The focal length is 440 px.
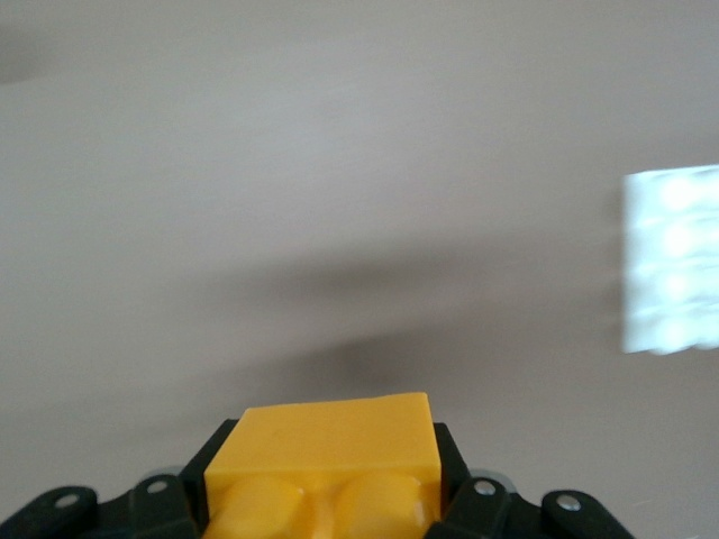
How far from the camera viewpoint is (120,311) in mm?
285

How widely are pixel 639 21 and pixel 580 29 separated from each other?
0.039 metres

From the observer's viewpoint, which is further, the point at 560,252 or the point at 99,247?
the point at 560,252

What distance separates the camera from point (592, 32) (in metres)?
0.275

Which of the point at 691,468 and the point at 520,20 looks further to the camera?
the point at 691,468

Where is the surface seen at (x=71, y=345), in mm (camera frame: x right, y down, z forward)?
(-193, 47, 286)

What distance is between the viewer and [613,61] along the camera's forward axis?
0.280m

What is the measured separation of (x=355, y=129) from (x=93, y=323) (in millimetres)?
213

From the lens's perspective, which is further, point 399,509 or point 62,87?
point 62,87

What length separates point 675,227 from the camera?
29.7 centimetres

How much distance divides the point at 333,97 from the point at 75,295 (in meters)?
0.209

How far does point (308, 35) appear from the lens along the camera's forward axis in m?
0.264

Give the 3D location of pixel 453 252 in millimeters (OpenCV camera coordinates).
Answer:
(61, -15, 294)

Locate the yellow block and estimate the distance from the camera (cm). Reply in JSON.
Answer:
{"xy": [327, 460], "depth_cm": 11.6}

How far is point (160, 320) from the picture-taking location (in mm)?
287

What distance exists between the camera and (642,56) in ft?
0.919

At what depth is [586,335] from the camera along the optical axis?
31.2 cm

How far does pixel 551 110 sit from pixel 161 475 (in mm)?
291
